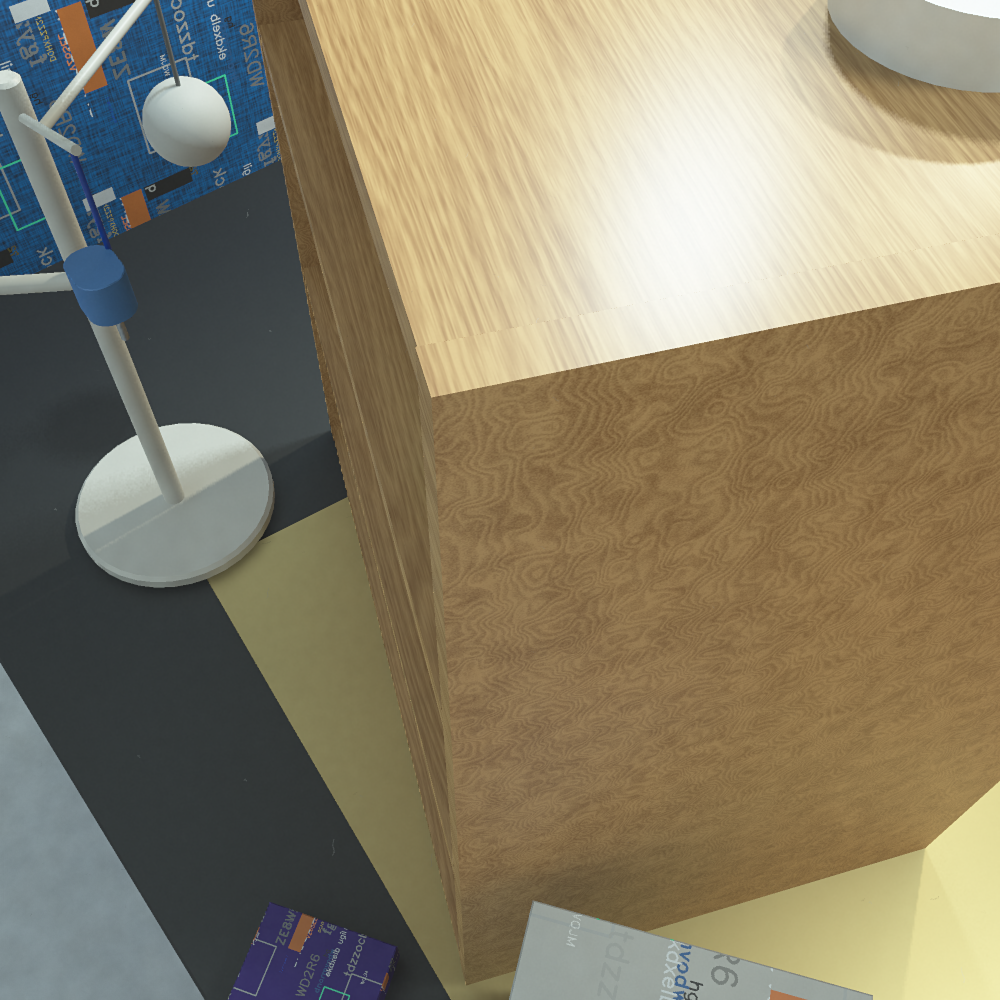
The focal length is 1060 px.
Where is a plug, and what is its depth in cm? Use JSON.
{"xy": [101, 287], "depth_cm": 53.2}
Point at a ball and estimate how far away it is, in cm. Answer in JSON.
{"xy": [186, 121], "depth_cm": 68.0}
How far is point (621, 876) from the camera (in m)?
0.543
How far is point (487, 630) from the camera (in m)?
0.286
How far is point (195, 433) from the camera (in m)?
0.885
